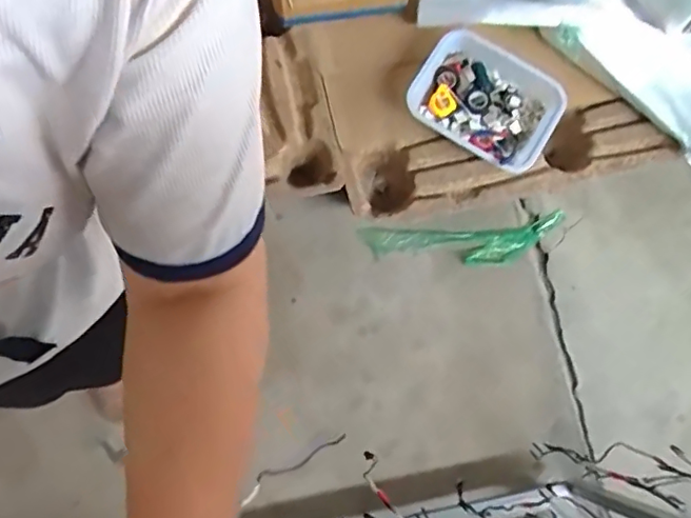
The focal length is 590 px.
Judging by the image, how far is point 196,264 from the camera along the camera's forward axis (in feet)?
1.125

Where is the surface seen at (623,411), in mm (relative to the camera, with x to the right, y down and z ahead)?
(720, 395, 1476)

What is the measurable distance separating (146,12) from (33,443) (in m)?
1.371

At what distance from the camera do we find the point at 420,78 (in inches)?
53.18

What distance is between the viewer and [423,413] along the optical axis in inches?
53.79

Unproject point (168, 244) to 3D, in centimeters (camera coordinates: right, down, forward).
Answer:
(-9.6, -0.8, 32.7)

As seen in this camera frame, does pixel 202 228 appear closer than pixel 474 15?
Yes

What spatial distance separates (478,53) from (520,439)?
2.943 ft

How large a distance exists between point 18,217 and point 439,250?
1.217 m

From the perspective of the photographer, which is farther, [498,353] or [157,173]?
[498,353]

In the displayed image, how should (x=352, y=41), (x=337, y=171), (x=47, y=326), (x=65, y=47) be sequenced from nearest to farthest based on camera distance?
(x=65, y=47) → (x=47, y=326) → (x=337, y=171) → (x=352, y=41)

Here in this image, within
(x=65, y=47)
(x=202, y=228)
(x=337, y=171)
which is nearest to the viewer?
(x=65, y=47)

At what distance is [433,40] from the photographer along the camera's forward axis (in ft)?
4.450

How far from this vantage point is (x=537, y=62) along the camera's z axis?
136.3 cm

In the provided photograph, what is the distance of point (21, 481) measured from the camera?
4.295 feet

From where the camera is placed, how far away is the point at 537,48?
137.2 cm

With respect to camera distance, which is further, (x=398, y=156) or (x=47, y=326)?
(x=398, y=156)

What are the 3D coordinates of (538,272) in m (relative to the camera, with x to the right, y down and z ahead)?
(0.474, 0.032, 1.410)

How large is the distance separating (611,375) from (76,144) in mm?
1520

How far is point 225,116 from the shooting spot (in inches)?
11.52

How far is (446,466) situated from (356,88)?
93.6cm

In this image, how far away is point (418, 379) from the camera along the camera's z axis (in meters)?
1.385

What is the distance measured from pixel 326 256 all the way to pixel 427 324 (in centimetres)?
29.9
